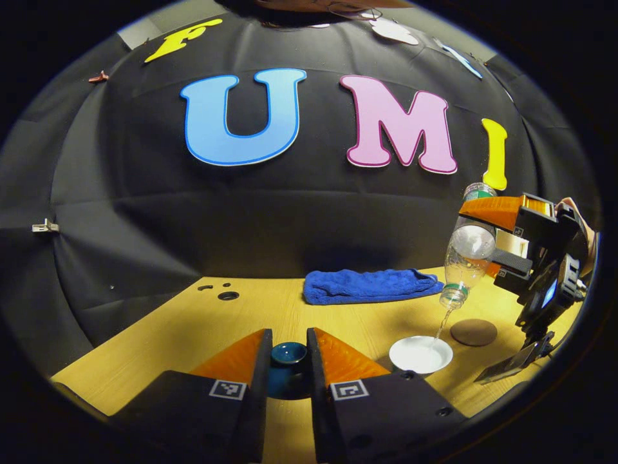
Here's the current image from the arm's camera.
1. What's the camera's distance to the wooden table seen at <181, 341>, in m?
Approx. 0.263 metres.
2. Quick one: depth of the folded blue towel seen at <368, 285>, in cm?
Approx. 51.5 centimetres.
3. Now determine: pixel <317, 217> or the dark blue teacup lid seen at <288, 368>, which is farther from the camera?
Pixel <317, 217>.
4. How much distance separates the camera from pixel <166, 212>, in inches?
Approx. 18.5 inches.
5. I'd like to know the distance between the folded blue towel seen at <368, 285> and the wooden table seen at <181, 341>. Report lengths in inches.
Approx. 18.1 inches.
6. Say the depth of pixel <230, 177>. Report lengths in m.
Approx. 0.462 metres.
